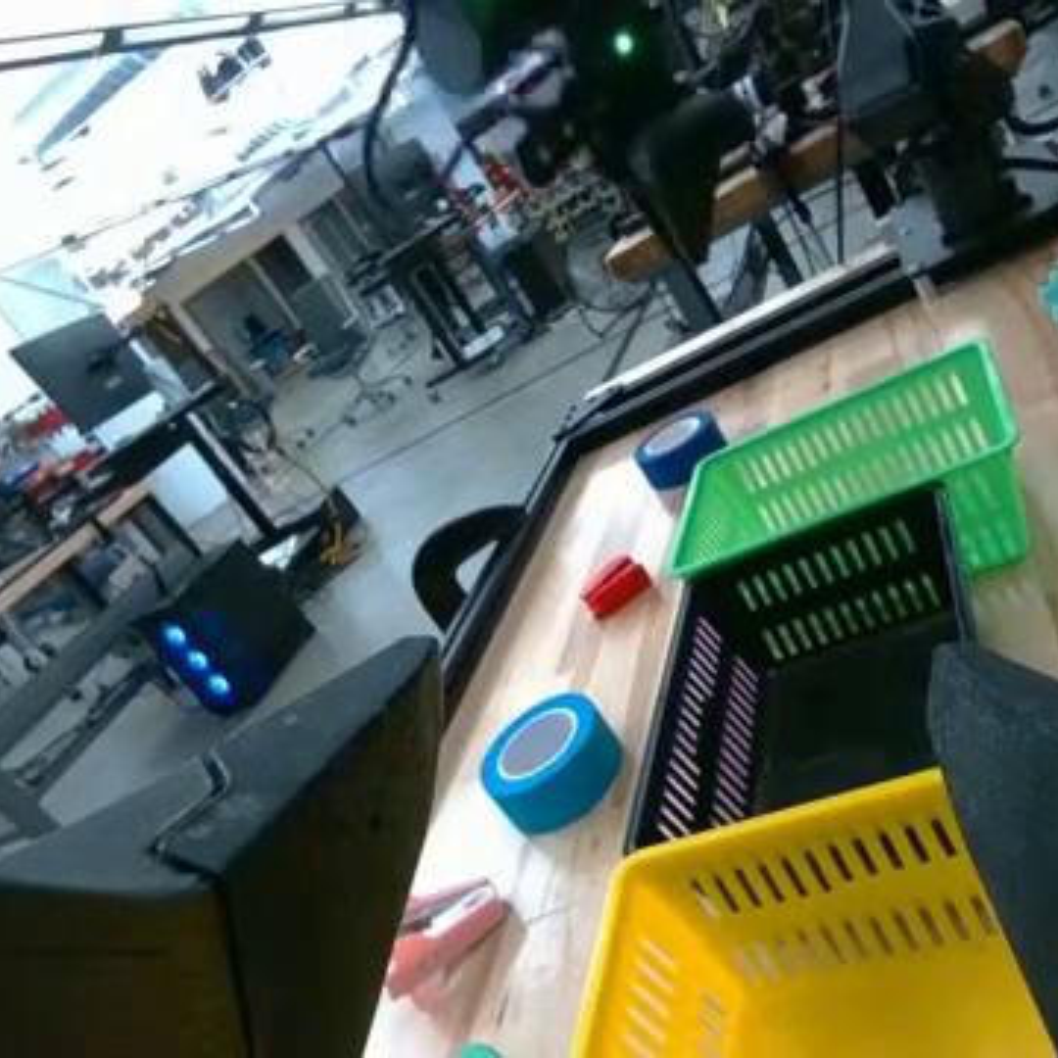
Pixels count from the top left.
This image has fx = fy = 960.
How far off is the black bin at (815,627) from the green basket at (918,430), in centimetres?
12.4 cm
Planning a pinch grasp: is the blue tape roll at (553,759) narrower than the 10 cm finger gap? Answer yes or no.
yes
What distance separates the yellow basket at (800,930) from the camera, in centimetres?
27.0 cm
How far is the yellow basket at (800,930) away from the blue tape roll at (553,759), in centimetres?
16.1 cm
